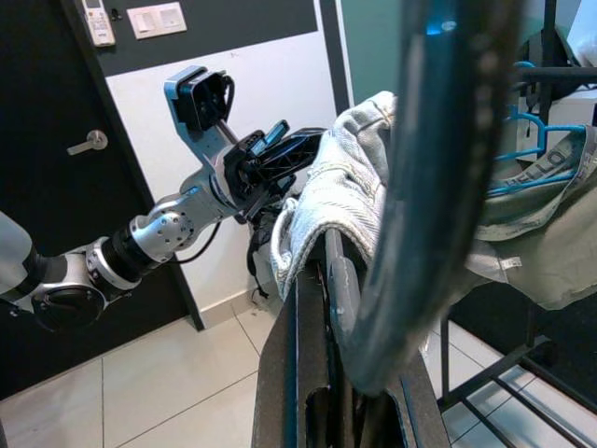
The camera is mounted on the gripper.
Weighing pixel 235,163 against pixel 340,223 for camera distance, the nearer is pixel 340,223.
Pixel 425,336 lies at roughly 0.067 m from the camera.
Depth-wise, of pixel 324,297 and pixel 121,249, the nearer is pixel 324,297.
